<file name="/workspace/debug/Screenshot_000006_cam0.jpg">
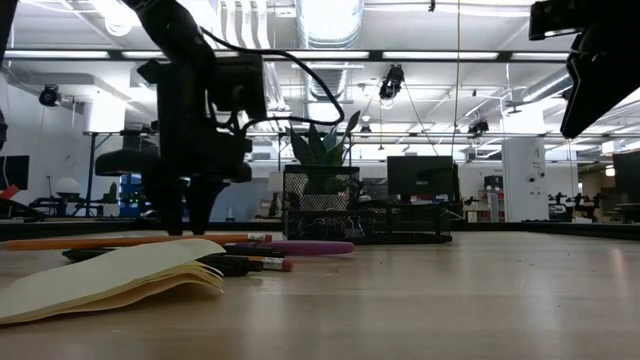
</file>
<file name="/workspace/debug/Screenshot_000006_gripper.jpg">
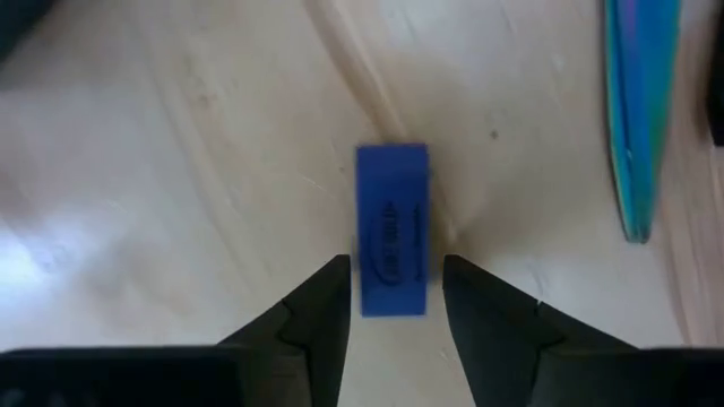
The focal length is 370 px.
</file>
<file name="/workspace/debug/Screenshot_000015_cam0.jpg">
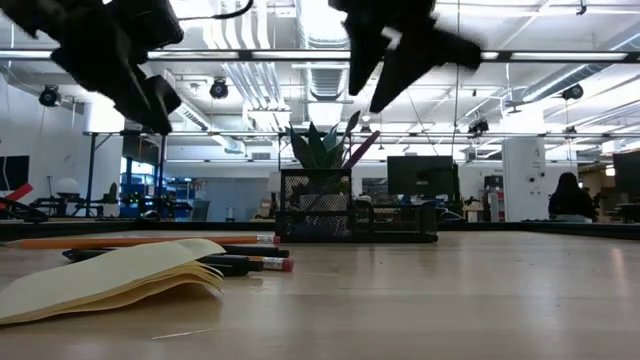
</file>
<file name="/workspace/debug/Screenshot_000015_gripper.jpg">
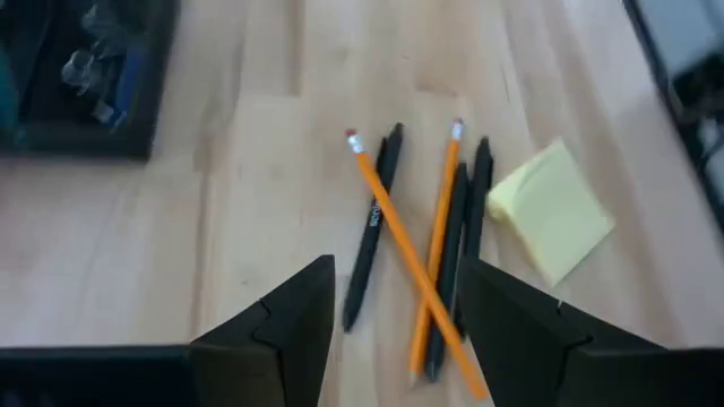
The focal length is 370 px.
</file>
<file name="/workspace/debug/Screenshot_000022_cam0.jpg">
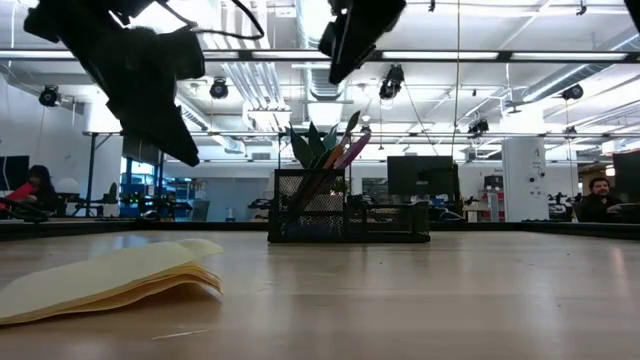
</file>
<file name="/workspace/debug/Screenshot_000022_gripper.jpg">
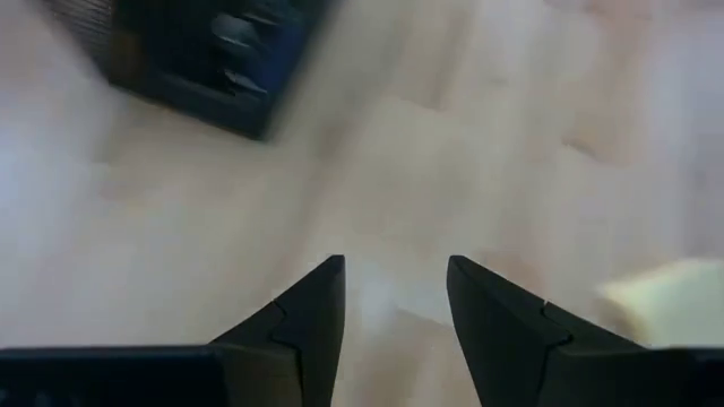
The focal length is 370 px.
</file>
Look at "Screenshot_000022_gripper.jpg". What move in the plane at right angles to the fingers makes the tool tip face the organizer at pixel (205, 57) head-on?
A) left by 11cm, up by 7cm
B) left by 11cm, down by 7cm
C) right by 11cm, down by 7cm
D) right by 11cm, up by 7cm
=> A
